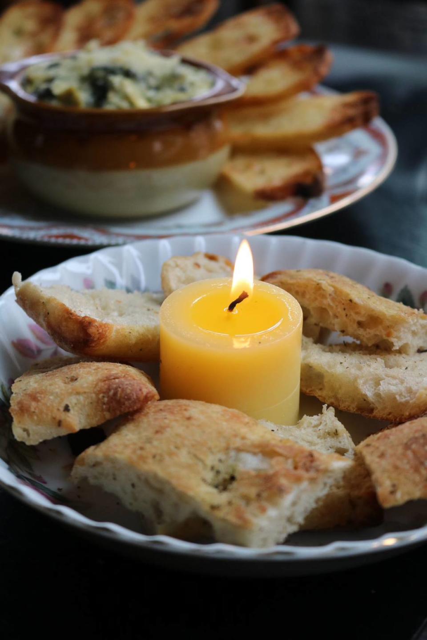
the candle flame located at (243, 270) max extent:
2.1 centimeters
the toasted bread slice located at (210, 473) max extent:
7.7 centimeters
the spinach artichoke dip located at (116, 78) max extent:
10.1 centimeters
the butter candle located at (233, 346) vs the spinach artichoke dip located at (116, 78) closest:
the butter candle
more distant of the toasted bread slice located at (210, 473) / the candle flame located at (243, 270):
the candle flame
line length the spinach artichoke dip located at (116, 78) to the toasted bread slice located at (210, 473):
30.5 centimeters
